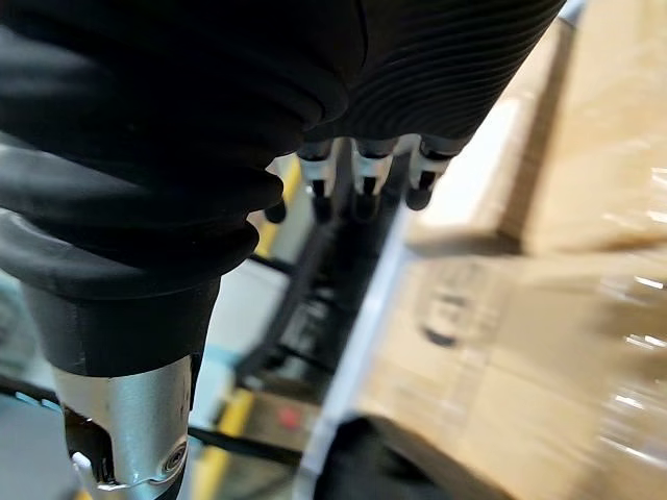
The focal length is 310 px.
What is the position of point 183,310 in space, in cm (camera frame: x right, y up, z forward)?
(-2.7, -0.9, 6.0)

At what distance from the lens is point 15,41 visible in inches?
1.51

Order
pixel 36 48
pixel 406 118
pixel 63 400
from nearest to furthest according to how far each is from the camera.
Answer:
pixel 36 48 → pixel 63 400 → pixel 406 118

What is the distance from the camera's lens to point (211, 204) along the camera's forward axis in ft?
0.173

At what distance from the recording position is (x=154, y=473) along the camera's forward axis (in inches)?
2.99

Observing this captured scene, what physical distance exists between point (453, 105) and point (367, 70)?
29 mm

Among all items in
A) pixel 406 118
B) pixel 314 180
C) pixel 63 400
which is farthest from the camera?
pixel 314 180

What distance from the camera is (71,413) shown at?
0.057 metres

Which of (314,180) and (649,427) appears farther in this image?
(314,180)

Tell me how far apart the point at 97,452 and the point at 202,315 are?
34mm

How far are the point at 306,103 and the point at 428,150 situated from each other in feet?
0.240

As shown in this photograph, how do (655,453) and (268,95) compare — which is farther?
(655,453)

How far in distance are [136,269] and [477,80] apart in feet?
0.266

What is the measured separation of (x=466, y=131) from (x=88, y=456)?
0.124 metres

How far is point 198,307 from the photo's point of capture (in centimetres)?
6.3

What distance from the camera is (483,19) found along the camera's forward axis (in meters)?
0.057

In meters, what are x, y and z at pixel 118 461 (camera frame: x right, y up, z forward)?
(-0.043, -0.042, 0.065)

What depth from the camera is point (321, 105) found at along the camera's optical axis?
0.062m

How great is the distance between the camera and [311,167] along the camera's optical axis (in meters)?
0.139

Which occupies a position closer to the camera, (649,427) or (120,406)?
(120,406)

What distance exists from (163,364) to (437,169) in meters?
0.119

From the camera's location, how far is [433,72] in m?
0.069

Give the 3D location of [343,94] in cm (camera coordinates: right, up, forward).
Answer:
(0.4, 3.3, 6.2)
